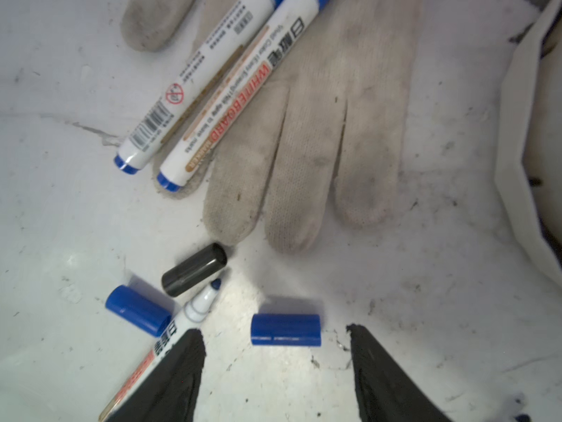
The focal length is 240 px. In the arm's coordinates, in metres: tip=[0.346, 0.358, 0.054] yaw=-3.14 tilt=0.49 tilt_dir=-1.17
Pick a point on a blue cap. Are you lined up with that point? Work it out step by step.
Blue cap: at (285, 330)
Spot straight below the gripper: (279, 313)
Error right in the image ≈ 0.003 m
Error up in the image ≈ -0.006 m
Image right, in the arm's axes = (cos(yaw), sin(yaw)) = (cos(-3.14), sin(-3.14)) = (-1.000, -0.002)
Image up, in the arm's axes = (-sin(yaw), cos(yaw)) = (0.002, -1.000)
Move = error right * image right + error up * image up = 0.003 * (-1.000, -0.002) + (-0.006) * (0.002, -1.000) = (-0.003, 0.006) m
Target = tip + move = (0.346, 0.358) + (-0.003, 0.006) = (0.343, 0.364) m
Length of the move = sqrt((-0.003)^2 + 0.006^2) = 0.007 m
Lined up (within 0.02 m)? 0.007 < 0.02, so yes
